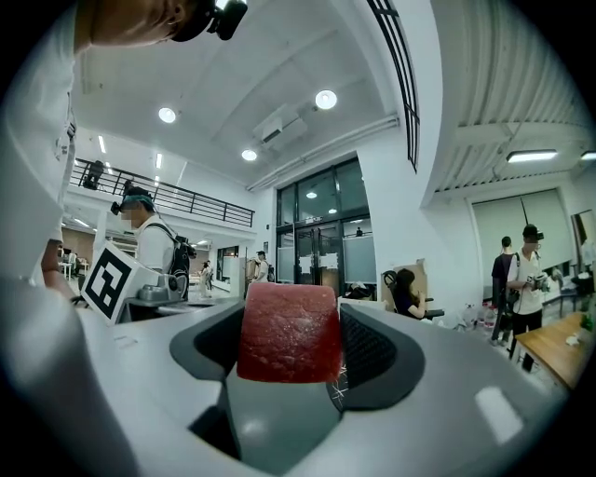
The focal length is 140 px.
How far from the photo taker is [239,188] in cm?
587.4

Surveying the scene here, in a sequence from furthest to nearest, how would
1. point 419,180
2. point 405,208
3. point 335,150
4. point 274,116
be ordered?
point 335,150
point 274,116
point 405,208
point 419,180

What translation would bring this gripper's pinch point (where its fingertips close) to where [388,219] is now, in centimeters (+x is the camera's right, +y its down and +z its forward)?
(224.7, -41.4, 290.1)

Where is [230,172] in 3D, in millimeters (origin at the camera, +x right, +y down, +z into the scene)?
(-2728, -2578, 5291)

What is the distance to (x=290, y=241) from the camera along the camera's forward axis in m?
5.238

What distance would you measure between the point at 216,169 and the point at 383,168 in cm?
575.4

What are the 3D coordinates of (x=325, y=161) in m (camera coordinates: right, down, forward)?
(0.989, -2.423, 4.311)

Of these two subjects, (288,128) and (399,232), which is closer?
(399,232)

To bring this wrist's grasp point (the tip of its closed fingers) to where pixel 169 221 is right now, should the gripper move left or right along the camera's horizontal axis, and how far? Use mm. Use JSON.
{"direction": "left", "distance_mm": 3923}

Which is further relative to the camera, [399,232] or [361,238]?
[361,238]

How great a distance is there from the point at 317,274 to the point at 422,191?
3518 mm

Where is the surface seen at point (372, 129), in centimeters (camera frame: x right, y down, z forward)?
(219.6, -299.9, 313.6)

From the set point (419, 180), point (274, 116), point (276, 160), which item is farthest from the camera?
point (276, 160)

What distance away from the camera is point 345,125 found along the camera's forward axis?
377.0 centimetres

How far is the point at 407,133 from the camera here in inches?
81.94

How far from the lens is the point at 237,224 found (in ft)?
17.634

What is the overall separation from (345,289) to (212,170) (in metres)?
6.259

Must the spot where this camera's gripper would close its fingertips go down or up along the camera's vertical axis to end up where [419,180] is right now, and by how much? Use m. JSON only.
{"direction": "up", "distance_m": 1.077}

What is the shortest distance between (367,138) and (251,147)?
422.6cm

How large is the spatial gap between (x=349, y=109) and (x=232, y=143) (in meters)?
4.411

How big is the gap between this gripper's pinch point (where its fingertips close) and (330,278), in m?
4.232

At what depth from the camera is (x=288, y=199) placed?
5670mm

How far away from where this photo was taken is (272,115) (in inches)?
131.07

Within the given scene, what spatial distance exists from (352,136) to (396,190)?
80.88 inches

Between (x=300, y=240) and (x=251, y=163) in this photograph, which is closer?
(x=300, y=240)

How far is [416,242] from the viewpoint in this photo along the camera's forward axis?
2.535 m

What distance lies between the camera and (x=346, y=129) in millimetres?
3743
